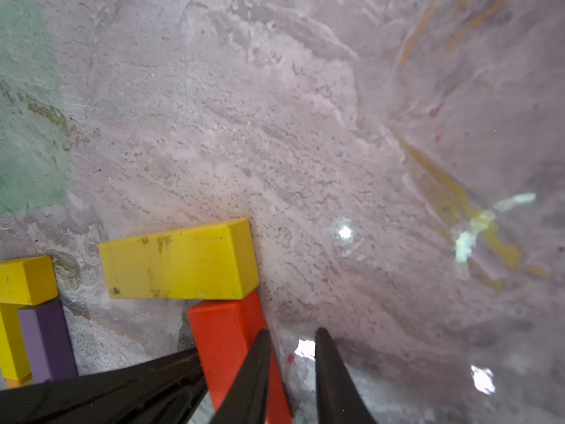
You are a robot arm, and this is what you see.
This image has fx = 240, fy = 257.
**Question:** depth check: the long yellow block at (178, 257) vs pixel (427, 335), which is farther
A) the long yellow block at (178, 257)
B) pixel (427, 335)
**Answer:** A) the long yellow block at (178, 257)

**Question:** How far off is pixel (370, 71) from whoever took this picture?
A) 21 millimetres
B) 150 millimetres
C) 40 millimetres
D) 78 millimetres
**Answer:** D) 78 millimetres

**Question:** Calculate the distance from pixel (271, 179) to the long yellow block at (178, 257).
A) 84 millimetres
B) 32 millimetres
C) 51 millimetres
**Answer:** C) 51 millimetres

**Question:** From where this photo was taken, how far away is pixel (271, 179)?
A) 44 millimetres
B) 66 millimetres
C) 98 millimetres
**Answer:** C) 98 millimetres

